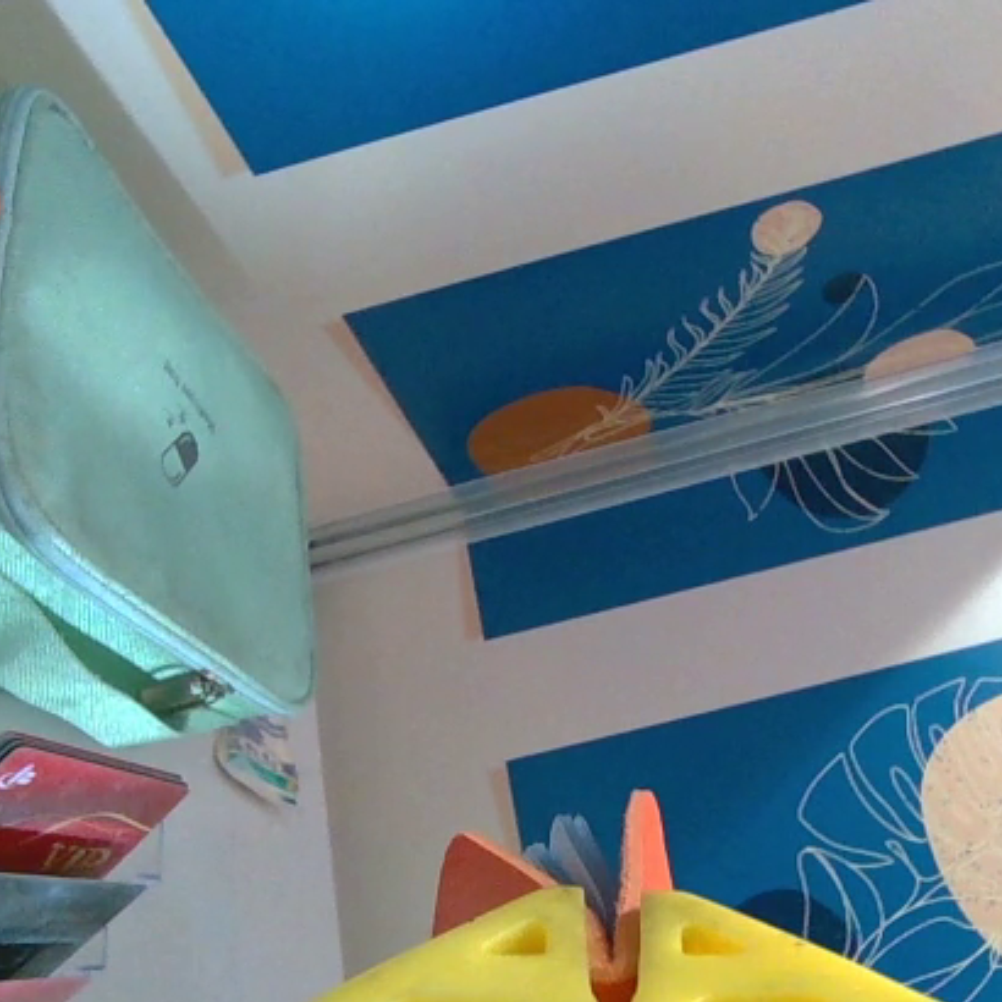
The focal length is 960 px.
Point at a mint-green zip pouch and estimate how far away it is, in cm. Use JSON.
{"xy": [59, 487], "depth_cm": 33.6}
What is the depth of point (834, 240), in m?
0.691
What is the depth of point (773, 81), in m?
0.552
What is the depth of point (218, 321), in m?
0.516
